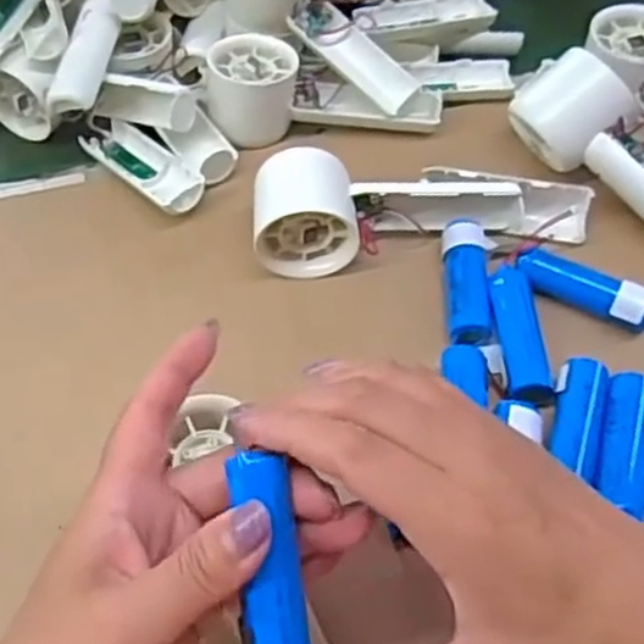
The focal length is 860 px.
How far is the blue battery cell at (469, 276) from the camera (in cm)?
47.4
